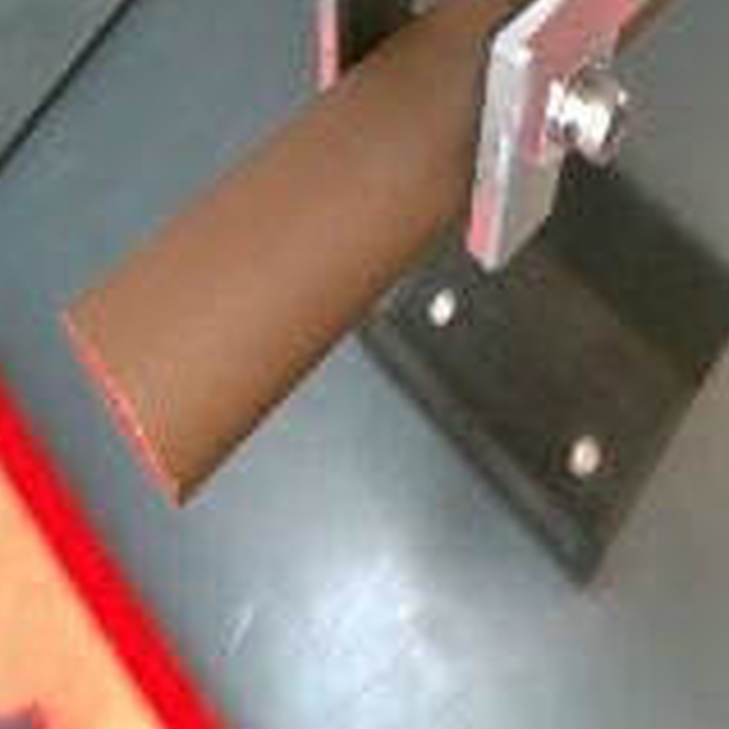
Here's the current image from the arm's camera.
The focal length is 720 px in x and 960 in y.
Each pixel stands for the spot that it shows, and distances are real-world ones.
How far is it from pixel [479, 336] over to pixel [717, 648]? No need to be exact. ~129 millimetres
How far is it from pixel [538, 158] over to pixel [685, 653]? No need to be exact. ~213 millimetres
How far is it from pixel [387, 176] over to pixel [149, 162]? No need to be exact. ~276 millimetres
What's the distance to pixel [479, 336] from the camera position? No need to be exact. ~311 millimetres
